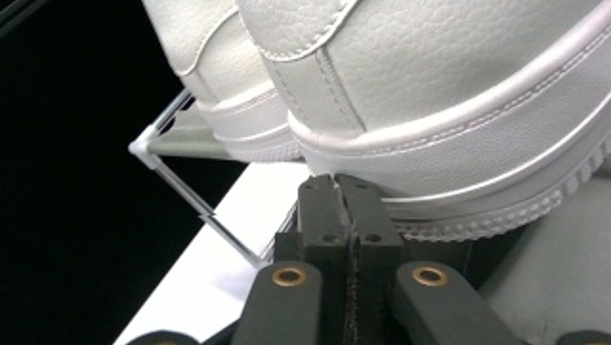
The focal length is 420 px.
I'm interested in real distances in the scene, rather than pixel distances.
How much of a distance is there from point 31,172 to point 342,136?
1080 mm

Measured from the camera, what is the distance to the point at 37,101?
0.964m

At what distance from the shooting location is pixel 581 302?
0.846ft

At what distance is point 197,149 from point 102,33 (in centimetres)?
94.4

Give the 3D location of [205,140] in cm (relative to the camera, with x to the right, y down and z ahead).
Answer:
(-6.6, -2.1, 27.5)

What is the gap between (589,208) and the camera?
29.6 cm

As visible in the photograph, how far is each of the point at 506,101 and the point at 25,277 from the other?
1181 millimetres

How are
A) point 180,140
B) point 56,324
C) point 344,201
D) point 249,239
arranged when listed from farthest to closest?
point 56,324 → point 249,239 → point 180,140 → point 344,201

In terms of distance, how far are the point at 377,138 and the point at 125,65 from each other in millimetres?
1120

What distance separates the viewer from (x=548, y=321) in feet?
0.853

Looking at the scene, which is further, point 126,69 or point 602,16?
point 126,69

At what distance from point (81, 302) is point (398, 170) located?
1.190 metres

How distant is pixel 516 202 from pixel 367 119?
0.169 ft

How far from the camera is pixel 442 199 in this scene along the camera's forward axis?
4.97 inches

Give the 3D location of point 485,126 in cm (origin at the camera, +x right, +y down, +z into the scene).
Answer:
(4.7, -1.2, 11.0)

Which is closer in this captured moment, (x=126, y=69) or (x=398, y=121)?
(x=398, y=121)

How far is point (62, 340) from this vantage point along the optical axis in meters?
1.051

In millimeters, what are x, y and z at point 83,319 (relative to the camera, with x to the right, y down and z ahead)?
(-594, 393, 1080)

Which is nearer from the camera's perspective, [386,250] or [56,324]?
[386,250]

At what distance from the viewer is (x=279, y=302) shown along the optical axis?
0.063m

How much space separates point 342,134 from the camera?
0.128 m

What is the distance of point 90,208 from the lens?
3.521 ft

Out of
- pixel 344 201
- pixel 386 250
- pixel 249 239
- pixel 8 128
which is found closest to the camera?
pixel 386 250
